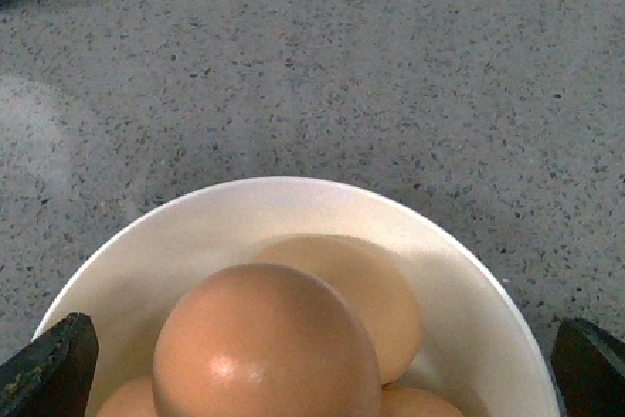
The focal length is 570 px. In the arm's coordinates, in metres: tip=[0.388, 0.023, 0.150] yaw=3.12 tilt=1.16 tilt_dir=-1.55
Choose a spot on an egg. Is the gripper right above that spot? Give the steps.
Egg: at (268, 372)
Where the gripper would land: (311, 331)
Error right in the image ≈ -0.007 m
Error up in the image ≈ -0.010 m
Image right, in the arm's axes = (cos(yaw), sin(yaw)) = (cos(3.12), sin(3.12)) = (-1.000, 0.022)
Image up, in the arm's axes = (-sin(yaw), cos(yaw)) = (-0.022, -1.000)
Move = error right × image right + error up × image up = -0.007 × (-1.000, 0.022) + (-0.010) × (-0.022, -1.000) = (0.007, 0.010) m
Goal = tip + move = (0.388, 0.023) + (0.007, 0.010) = (0.395, 0.033) m
Length of the move = √(0.007² + 0.010²) = 0.012 m
Lined up (within 0.02 m)? 0.012 < 0.02, so yes
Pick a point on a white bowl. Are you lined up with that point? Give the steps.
White bowl: at (479, 358)
Where the gripper would land: (311, 331)
Error right in the image ≈ 0.040 m
Error up in the image ≈ 0.011 m (measured parallel to the ground, though from here the point appears below the landing spot)
Image right, in the arm's axes = (cos(yaw), sin(yaw)) = (cos(3.12), sin(3.12)) = (-1.000, 0.022)
Image up, in the arm's axes = (-sin(yaw), cos(yaw)) = (-0.022, -1.000)
Move = error right × image right + error up × image up = 0.040 × (-1.000, 0.022) + 0.011 × (-0.022, -1.000) = (-0.040, -0.010) m
Goal = tip + move = (0.388, 0.023) + (-0.040, -0.010) = (0.348, 0.013) m
Length of the move = √((-0.040)² + (-0.010)²) = 0.041 m
Lined up (within 0.02 m)? 0.041 ≥ 0.02, so no
